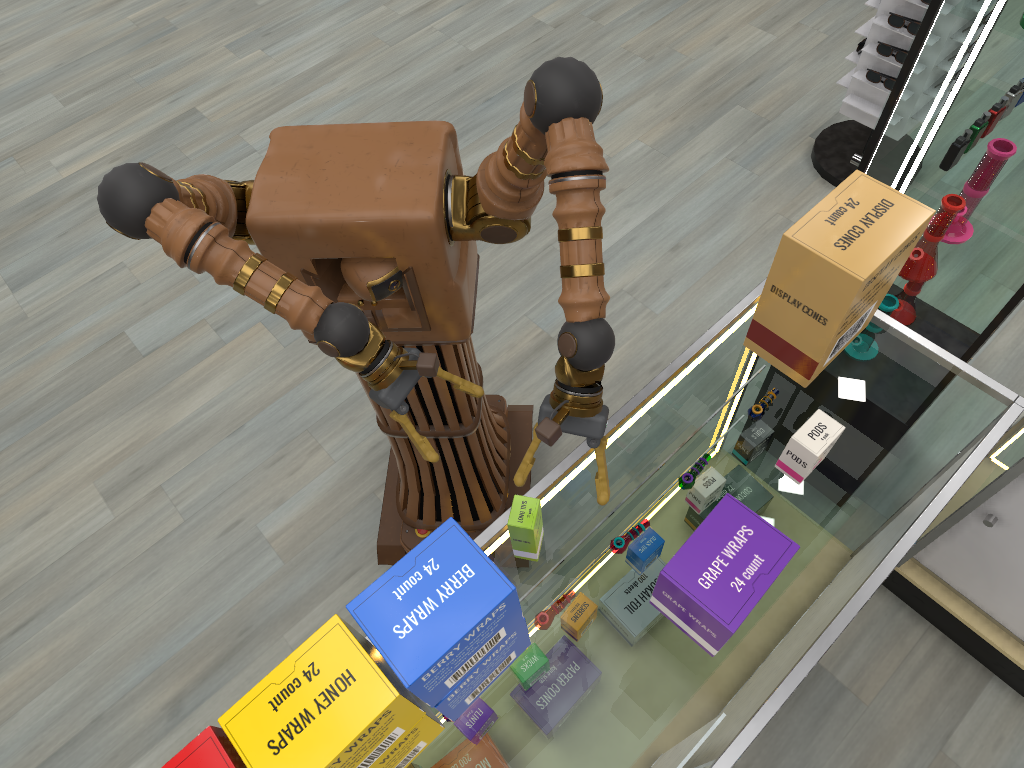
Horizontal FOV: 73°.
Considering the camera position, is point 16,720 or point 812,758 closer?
point 812,758

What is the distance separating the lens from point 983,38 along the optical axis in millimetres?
1395

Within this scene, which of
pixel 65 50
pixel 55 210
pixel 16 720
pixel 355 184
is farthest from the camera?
pixel 65 50

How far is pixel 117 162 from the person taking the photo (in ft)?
10.97

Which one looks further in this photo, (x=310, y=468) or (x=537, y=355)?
(x=537, y=355)

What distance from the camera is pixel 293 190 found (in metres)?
1.09

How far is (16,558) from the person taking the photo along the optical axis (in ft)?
7.49

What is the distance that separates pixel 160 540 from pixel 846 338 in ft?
7.00

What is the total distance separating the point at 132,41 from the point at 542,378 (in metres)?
3.29

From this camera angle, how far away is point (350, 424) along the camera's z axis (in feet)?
8.07

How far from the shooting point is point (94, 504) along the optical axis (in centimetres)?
236.8

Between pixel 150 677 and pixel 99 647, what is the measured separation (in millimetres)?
207

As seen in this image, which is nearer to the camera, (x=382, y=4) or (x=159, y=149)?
(x=159, y=149)

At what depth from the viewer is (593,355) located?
837 mm

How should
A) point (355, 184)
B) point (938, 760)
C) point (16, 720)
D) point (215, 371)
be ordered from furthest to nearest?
point (215, 371) > point (16, 720) > point (938, 760) > point (355, 184)

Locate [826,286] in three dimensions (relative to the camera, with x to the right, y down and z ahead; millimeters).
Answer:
(489, -151, 1070)

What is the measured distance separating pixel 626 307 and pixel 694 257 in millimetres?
374

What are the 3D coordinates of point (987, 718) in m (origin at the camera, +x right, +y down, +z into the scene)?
(1.264, 0.889, 1.831)

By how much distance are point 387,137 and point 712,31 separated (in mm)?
3043

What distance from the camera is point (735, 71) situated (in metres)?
3.36

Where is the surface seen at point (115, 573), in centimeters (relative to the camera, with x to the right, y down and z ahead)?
(-128.3, 61.3, 223.0)

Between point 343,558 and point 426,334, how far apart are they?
116.4 centimetres

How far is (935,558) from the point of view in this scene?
1.84 meters
